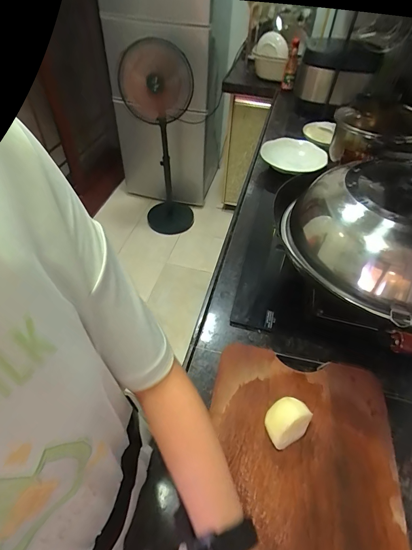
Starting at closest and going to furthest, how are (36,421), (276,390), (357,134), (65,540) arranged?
(36,421), (65,540), (276,390), (357,134)

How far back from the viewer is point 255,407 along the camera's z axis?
506 mm

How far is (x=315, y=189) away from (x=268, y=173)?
368 millimetres

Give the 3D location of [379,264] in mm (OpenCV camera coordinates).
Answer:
(263, -16, 490)

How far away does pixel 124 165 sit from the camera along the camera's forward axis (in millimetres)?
1944

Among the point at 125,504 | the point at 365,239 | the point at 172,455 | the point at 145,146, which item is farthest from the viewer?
the point at 145,146

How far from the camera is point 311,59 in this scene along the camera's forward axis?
3.578 ft

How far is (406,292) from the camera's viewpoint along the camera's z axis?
1.725 ft

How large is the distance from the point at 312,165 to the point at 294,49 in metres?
0.713

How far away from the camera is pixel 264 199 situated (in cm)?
99.4

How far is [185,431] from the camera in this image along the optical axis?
0.994 ft

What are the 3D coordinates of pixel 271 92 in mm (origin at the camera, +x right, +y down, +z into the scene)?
(285, -790, 1403)

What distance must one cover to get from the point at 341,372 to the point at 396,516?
0.650ft

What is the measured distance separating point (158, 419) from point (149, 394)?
0.98 inches

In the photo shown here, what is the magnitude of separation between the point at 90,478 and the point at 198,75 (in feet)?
5.133

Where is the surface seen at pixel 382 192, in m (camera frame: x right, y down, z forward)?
(0.313, -0.145, 0.572)

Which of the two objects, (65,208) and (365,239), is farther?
(365,239)

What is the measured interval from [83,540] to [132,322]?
197 mm

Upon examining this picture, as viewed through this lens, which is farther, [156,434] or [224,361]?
[224,361]

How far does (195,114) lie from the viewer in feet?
5.328

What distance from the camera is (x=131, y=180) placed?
1926mm

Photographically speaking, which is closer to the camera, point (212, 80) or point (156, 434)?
point (156, 434)

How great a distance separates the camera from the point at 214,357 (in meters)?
0.590
